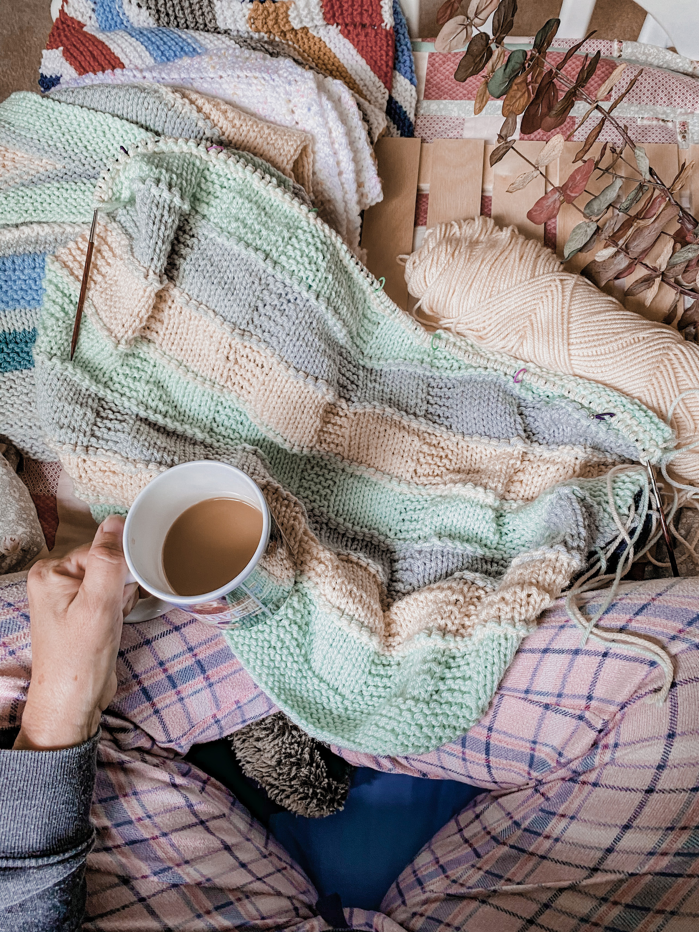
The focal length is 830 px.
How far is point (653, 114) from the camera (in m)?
0.727
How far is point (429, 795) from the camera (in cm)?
61.4
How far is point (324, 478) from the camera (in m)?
0.622
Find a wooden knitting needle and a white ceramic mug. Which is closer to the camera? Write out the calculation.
Wooden knitting needle: at (83, 283), depth ≈ 57.8 cm
White ceramic mug: at (161, 517), depth ≈ 50.0 cm
Depths: 50.0 < 57.8
Answer: white ceramic mug
